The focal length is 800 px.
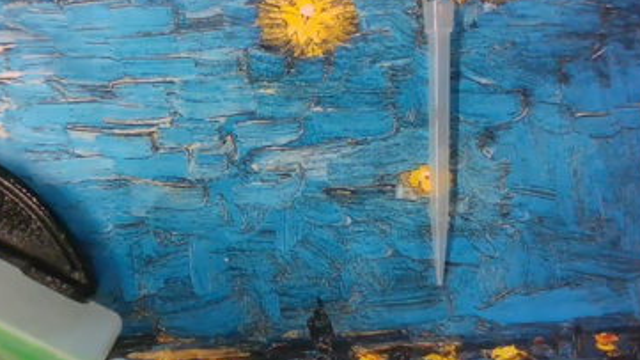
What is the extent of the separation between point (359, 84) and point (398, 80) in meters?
0.021

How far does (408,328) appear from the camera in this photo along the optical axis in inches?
16.85

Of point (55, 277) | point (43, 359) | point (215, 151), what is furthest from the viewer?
point (215, 151)

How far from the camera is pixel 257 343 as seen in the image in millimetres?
419

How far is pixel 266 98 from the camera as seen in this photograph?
419 mm

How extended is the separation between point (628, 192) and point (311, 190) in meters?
0.167

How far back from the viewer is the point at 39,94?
1.325 ft

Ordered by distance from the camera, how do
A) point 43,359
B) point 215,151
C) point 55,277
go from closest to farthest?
1. point 43,359
2. point 55,277
3. point 215,151

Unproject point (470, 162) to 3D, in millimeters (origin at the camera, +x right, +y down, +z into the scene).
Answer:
(79, -9, 432)

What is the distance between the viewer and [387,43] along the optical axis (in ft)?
1.400

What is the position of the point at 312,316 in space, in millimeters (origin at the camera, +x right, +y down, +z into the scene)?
(-4, 72, 423)

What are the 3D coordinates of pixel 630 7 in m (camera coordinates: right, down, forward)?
(0.162, -0.090, 0.440)

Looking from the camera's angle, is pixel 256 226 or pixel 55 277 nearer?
pixel 55 277

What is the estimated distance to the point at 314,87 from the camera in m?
0.422

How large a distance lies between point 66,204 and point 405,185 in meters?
0.178

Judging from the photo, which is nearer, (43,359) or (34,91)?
(43,359)

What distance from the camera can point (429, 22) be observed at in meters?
0.421

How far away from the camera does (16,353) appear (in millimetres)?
284

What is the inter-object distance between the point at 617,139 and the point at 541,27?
71mm

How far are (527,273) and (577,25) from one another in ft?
0.436

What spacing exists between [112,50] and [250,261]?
13.2 cm

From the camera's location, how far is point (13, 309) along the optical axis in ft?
1.019
